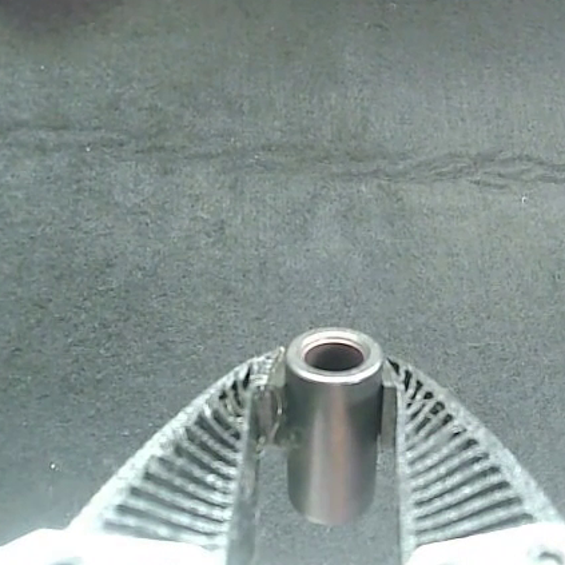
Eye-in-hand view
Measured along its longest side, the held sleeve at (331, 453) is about 1.7 in.
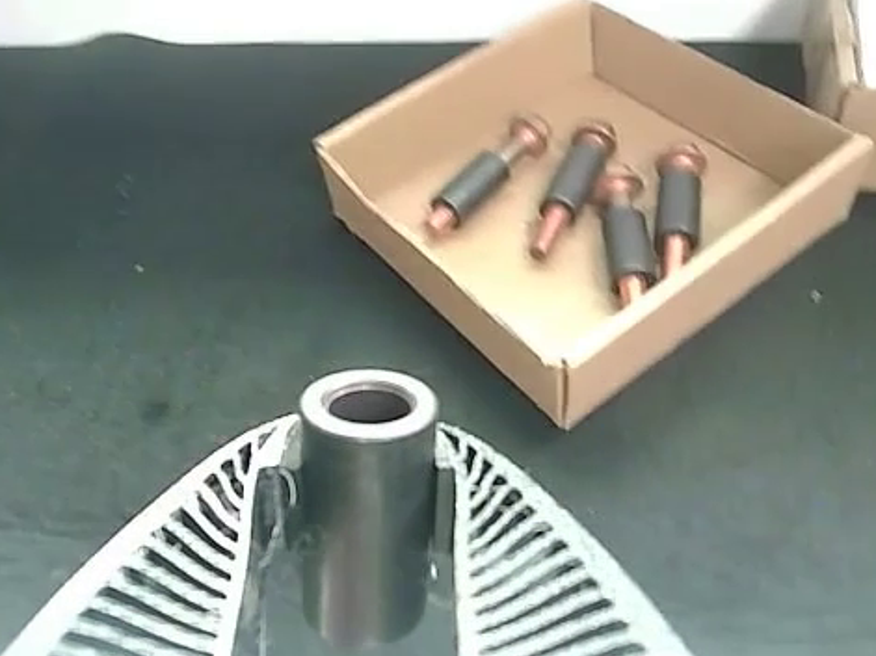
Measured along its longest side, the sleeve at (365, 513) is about 1.7 in.
